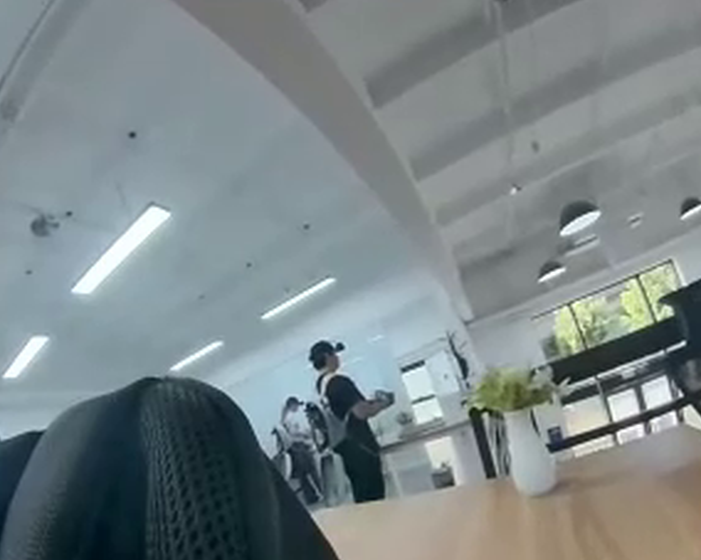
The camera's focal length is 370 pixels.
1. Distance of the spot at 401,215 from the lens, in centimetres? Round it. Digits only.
266
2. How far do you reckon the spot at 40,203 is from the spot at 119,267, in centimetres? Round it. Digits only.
153
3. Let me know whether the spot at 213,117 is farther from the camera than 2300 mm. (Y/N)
Y
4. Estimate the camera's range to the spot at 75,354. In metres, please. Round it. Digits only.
4.93
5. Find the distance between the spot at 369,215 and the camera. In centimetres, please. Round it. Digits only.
591
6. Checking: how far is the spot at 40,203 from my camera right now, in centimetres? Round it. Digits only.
267
